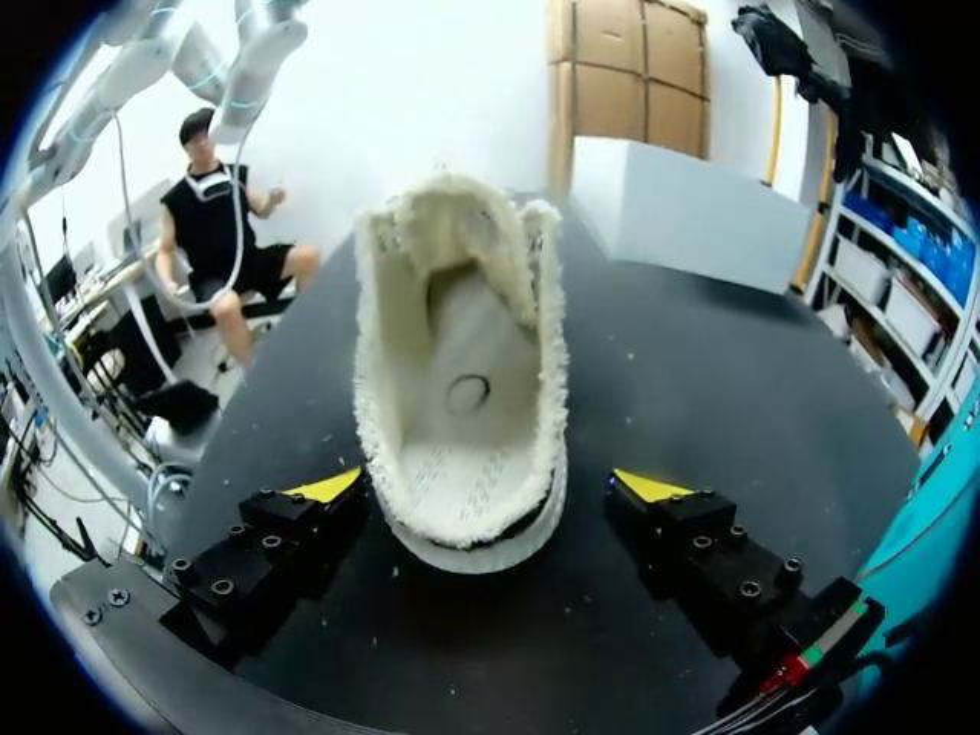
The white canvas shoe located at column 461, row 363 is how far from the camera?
roughly 18.4 centimeters
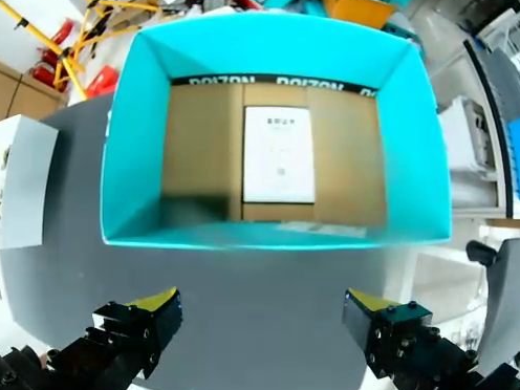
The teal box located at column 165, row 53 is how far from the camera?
roughly 24.6 centimeters
